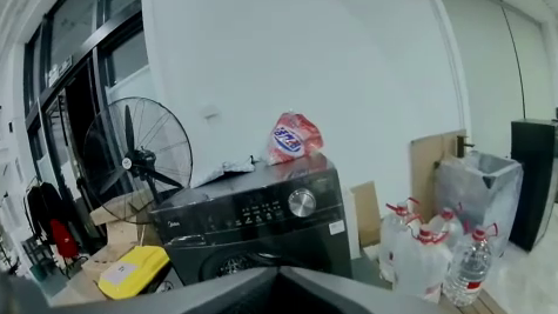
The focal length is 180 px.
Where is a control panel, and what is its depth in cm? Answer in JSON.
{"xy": [260, 209], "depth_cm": 44.6}
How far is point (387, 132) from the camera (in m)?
1.12
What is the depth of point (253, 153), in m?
1.21
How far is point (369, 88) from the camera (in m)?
1.05
